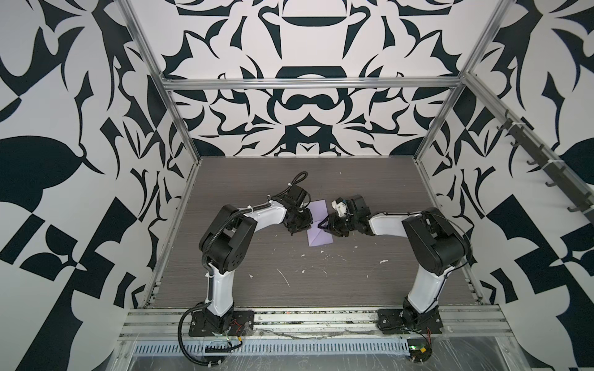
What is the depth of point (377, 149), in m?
1.262
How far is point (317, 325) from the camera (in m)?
0.758
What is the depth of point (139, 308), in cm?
82.4
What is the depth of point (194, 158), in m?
1.255
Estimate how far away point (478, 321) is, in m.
0.774
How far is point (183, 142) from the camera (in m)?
1.171
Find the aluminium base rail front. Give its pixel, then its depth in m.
(139, 324), 0.765 m
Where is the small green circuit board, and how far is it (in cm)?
(420, 349), 71.9 cm
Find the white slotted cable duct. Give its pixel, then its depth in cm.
(155, 347), 71.7 cm
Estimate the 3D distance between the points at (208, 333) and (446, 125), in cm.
125.4
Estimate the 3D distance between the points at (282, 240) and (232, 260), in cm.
44.6
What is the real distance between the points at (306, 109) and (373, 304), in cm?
82.8
